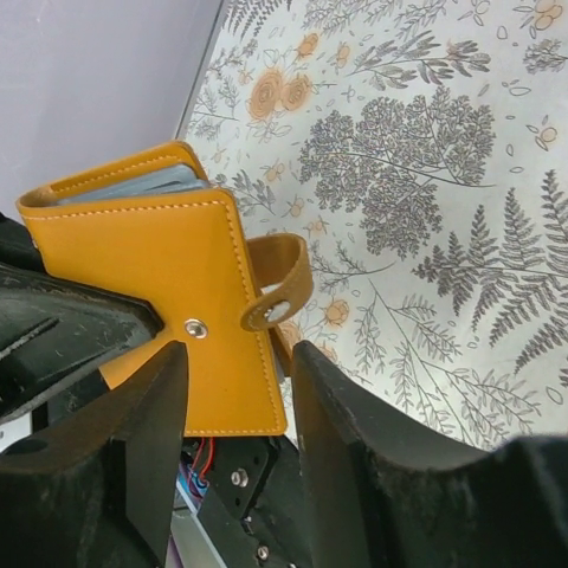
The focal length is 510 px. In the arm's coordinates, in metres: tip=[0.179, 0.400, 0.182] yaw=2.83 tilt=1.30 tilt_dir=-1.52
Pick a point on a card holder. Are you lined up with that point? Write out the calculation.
Card holder: at (150, 245)
Where the gripper would land, going straight down: (520, 377)
Gap right in the image ≈ -0.021 m
Gap up in the image ≈ 0.034 m
Image right, in the arm's axes = (cos(yaw), sin(yaw)) = (cos(2.83), sin(2.83)) = (-0.952, 0.307)
Image up, in the arm's axes = (-sin(yaw), cos(yaw)) = (-0.307, -0.952)
Move = gap right × image right + gap up × image up = -0.021 × (-0.952, 0.307) + 0.034 × (-0.307, -0.952) = (0.010, -0.039) m
Target = tip + move = (0.179, 0.400) + (0.010, -0.039) = (0.189, 0.361) m
Distance to move = √(0.010² + (-0.039)²) = 0.040 m
Lined up (within 0.02 m)? 0.040 ≥ 0.02, so no
